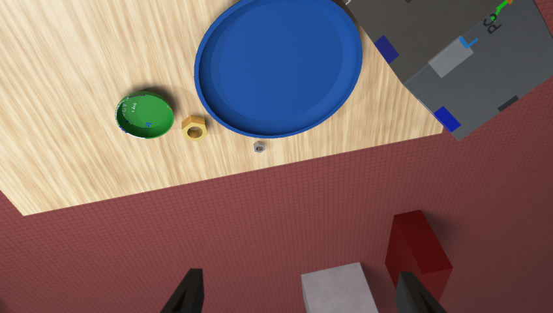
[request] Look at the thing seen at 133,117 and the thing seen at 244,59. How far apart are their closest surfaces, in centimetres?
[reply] 3
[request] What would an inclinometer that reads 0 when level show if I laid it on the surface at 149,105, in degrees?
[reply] 0
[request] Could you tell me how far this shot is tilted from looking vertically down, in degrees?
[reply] 45
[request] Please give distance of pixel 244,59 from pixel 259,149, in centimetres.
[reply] 13
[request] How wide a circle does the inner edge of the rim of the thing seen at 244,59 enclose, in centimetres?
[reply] 16
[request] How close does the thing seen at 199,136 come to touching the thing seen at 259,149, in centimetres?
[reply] 6
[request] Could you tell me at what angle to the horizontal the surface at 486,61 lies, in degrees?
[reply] 0
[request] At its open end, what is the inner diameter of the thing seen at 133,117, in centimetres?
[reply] 6
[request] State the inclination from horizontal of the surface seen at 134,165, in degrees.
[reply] 0
